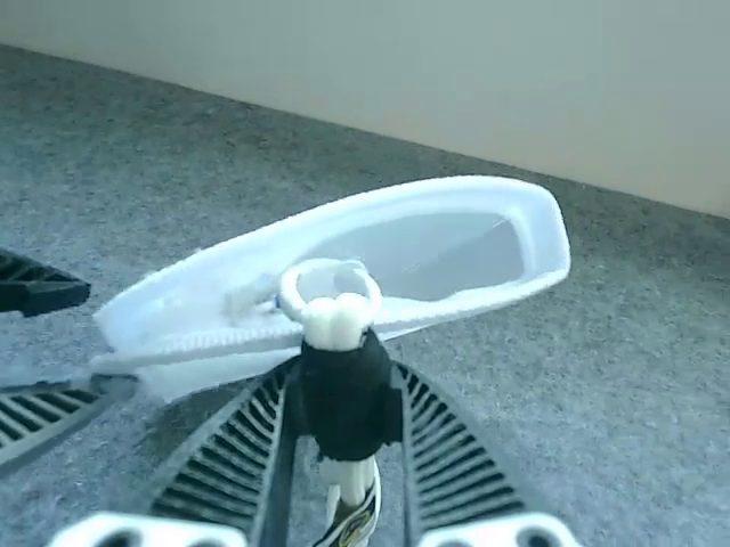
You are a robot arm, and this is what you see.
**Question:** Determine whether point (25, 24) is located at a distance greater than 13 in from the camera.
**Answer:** yes

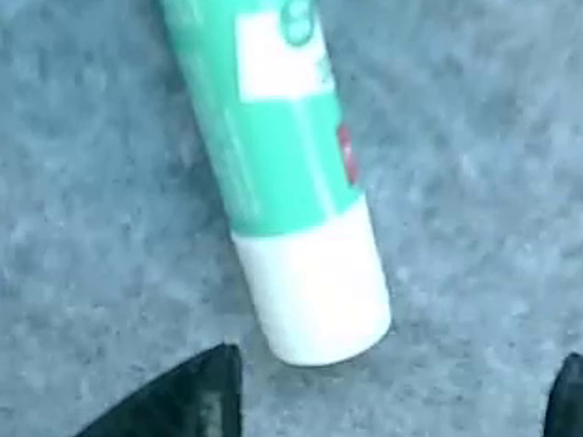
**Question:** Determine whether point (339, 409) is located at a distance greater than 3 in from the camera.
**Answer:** yes

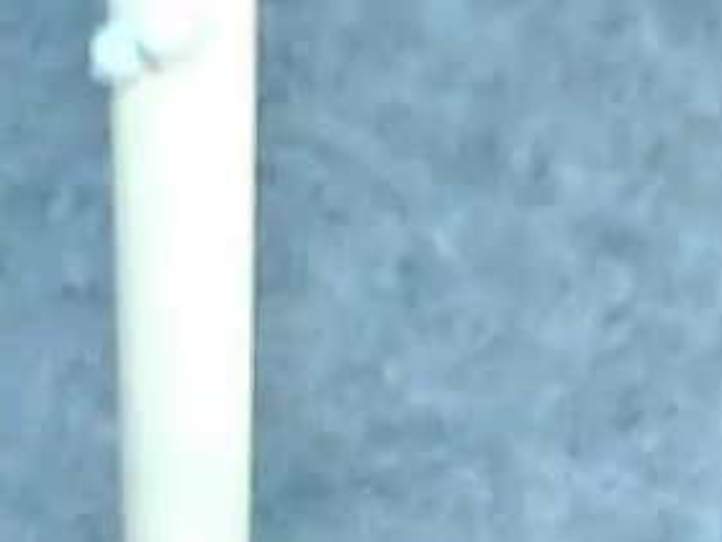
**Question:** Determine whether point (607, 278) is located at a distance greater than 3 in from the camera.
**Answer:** yes

